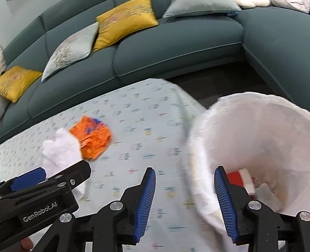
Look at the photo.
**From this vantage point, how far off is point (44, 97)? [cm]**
Close to 93.9 centimetres.

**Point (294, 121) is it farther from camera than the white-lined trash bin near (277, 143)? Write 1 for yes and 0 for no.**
0

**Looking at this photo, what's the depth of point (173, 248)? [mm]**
Close to 197 millimetres.

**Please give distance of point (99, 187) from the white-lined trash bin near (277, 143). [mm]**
Around 381 millimetres, point to point.

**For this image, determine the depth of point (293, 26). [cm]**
Roughly 53.7 centimetres.

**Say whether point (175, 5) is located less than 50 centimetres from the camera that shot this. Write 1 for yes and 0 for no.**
0

